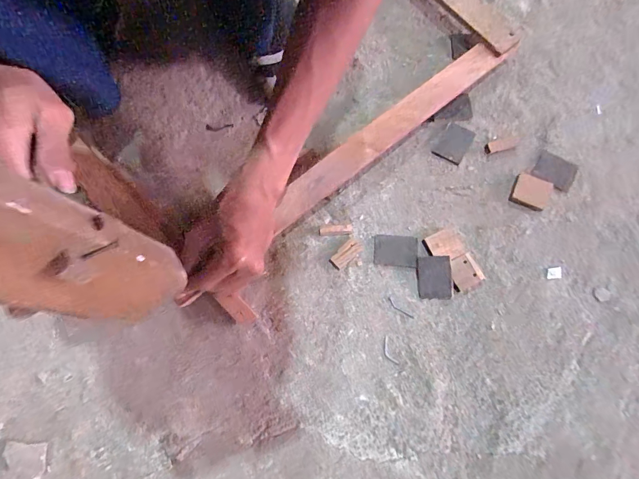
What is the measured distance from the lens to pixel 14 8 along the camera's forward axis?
1.225 ft

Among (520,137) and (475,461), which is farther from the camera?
(520,137)

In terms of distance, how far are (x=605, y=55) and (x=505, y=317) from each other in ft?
1.20

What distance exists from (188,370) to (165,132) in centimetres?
28.5

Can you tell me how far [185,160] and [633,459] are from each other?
1.892ft

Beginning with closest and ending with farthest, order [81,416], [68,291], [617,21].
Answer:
[68,291], [81,416], [617,21]

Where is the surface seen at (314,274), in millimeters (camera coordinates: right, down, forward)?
(-6, 40, 431)

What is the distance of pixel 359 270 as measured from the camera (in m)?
0.44

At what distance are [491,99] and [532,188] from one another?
126 mm

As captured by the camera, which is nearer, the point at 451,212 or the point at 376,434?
the point at 376,434

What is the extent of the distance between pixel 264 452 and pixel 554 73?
0.57 metres

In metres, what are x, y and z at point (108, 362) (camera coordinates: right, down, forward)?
(-0.231, 0.135, 0.398)

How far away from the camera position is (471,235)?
0.45m

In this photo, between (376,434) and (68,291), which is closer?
(68,291)

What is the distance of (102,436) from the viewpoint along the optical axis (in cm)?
38.4

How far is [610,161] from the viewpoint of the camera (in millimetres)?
476

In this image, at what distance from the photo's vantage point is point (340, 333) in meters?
0.42

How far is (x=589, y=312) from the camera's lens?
43.0 cm

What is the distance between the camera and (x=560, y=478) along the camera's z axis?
0.39 meters

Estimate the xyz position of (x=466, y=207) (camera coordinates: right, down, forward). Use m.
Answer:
(0.174, -0.038, 0.457)

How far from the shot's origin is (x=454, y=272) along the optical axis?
42.8 cm

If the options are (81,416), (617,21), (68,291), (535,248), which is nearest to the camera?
(68,291)

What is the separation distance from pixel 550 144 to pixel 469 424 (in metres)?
0.34
